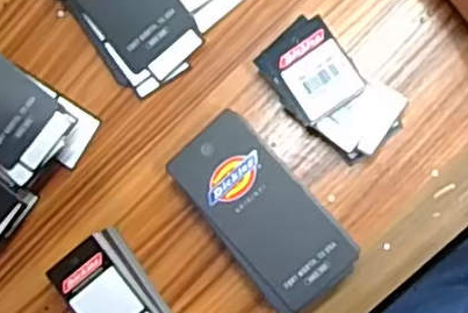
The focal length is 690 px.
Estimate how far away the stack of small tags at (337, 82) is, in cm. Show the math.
Edge pixels: (274, 39), (384, 142)
Physical span ≈ 8.6 cm
Apparent span = √((384 - 274)² + (142 - 39)²) = 151 px
Distance = focal length · physical span / apparent span = 690 · 8.6 / 151 = 39.3 cm
